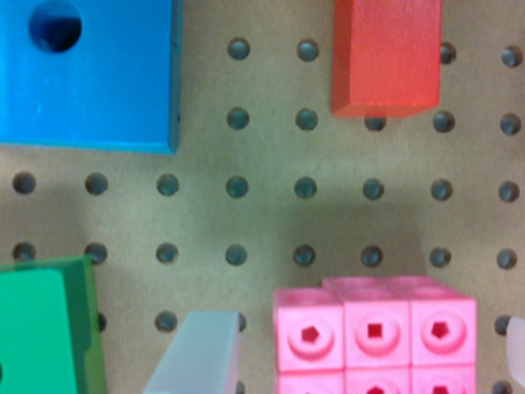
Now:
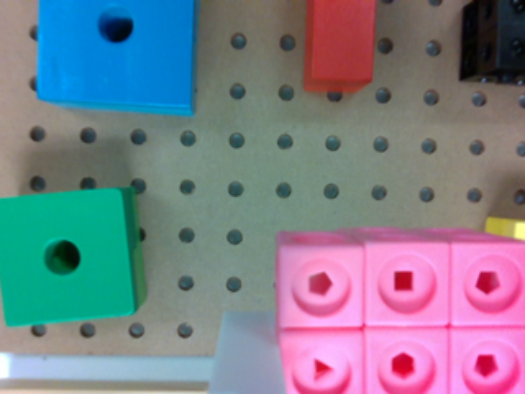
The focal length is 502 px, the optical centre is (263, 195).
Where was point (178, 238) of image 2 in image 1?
[153, 327]
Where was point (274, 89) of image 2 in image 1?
[290, 115]
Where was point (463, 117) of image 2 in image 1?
out of view
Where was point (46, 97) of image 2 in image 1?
out of view
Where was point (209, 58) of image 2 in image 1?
[197, 71]
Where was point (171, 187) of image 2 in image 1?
[144, 255]
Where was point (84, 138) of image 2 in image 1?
[19, 187]
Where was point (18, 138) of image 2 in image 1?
out of view
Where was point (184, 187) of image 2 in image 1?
[163, 254]
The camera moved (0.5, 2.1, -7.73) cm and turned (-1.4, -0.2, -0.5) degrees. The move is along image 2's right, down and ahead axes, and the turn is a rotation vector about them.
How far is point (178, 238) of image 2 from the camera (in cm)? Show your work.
In image 1: (153, 327)
Lens distortion: small
Without the rotation = (153, 327) rotated by (1.4, 0.2, 0.5) degrees = (154, 313)
Disparity in y = 313 - 238 = 75 px
Pixels from centre = 313 - 195 = 118 px
Depth = (focal length * move down - pixels from centre * move ahead) / disparity = (502 * 2.1 - 118 * (-7.73)) / 75 = (1054.2 - (-912.14)) / 75 = 1966.34 / 75 = 26.2 cm
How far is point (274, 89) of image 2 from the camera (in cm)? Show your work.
In image 1: (290, 115)
Lens distortion: small
Without the rotation = (290, 115) rotated by (1.4, 0.2, 0.5) degrees = (293, 103)
Disparity in x = 293 - 274 = 19 px
Pixels from centre = 293 - 263 = 30 px
Depth = (focal length * move right - pixels from centre * move ahead) / disparity = (502 * 0.5 - 30 * (-7.73)) / 19 = (251 - (-231.9)) / 19 = 482.9 / 19 = 25.4 cm
